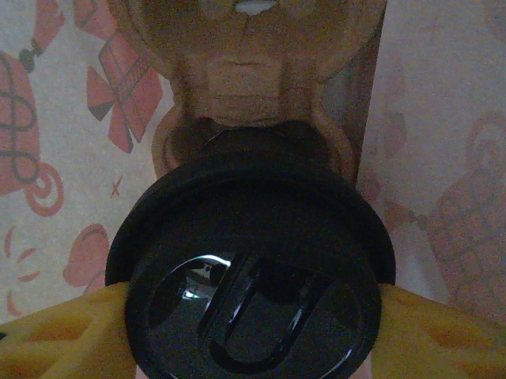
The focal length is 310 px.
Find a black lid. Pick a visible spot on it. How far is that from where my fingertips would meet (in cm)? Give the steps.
Where the fingertips would meet: pixel (256, 300), depth ~ 9.4 cm
Black lid: pixel (254, 257), depth ~ 7.0 cm
Forward = object depth - fingertip depth = 7.0 - 9.4 = -2.4 cm
Right of the fingertips ~ -0.1 cm
Down from the fingertips ~ -1.9 cm
Distance = sqrt(forward**2 + right**2 + down**2) = sqrt((-2.4)**2 + (-0.1)**2 + (-1.9)**2) = 3.1 cm
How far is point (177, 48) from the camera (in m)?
0.14
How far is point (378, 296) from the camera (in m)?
0.07
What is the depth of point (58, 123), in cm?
9.5
